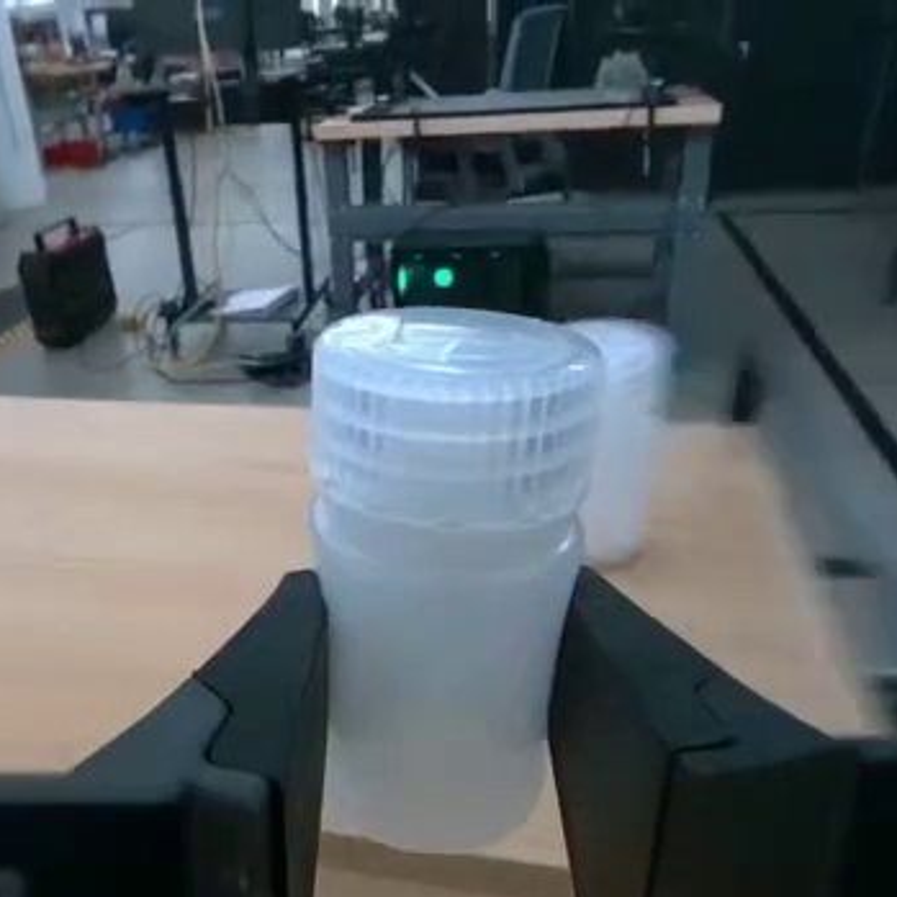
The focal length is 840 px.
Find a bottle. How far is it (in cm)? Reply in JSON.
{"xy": [456, 394], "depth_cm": 8.0}
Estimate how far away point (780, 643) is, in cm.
22.0
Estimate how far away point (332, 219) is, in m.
2.840
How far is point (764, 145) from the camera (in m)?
4.032
